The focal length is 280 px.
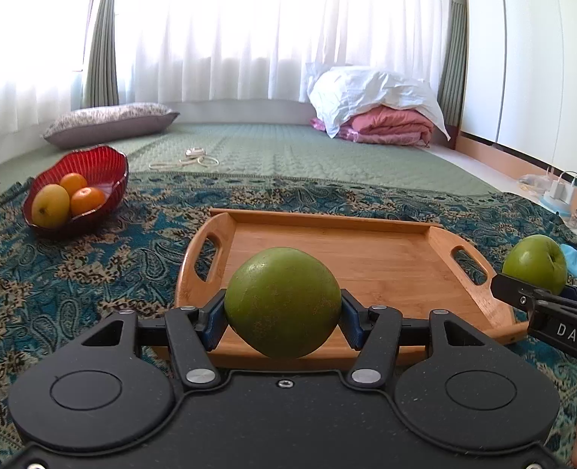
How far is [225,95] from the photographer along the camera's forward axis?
1469 mm

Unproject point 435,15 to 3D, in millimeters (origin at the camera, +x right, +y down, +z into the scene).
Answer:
(990, -1441, 1256)

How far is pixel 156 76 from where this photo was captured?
135.3cm

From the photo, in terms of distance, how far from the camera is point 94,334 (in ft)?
0.238

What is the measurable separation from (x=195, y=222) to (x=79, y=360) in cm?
37.0

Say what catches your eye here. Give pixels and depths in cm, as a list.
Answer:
- red bowl (98, 169): 44.9 cm
- bare wooden tray (366, 260): 35.0 cm
- teal paisley cloth (98, 275): 27.7 cm

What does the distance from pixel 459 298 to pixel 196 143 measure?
99.1 cm

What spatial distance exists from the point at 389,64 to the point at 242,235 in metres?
1.659

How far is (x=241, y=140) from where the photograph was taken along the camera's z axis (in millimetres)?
1069

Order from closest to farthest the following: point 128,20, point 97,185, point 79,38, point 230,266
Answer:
point 230,266
point 97,185
point 79,38
point 128,20

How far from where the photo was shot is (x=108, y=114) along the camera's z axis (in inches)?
39.76

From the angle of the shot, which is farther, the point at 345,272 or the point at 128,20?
the point at 128,20

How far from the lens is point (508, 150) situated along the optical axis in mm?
1084

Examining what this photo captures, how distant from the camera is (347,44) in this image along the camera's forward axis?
1.382 metres

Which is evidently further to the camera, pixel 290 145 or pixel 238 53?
pixel 238 53

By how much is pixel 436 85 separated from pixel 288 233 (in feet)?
5.777

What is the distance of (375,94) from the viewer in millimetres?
1236

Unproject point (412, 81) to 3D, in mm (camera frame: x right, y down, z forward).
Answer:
(674, -819, 1262)
